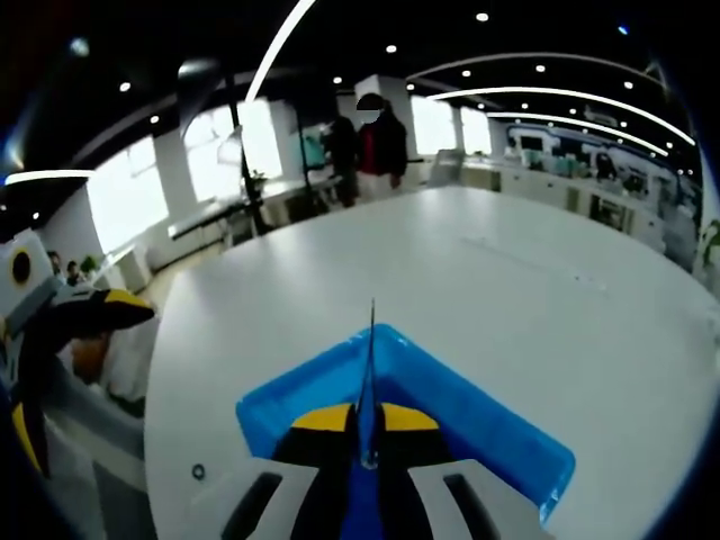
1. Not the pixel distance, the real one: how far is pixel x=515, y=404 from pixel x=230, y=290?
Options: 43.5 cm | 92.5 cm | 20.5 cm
43.5 cm
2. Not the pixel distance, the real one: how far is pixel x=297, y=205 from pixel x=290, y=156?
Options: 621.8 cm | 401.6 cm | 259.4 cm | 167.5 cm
167.5 cm
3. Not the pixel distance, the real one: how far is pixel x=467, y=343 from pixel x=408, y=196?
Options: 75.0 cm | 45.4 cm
75.0 cm
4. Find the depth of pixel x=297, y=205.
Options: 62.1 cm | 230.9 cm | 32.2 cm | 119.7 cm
230.9 cm
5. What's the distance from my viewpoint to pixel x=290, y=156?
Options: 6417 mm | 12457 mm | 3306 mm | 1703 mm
3306 mm
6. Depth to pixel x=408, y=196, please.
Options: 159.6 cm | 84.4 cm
84.4 cm
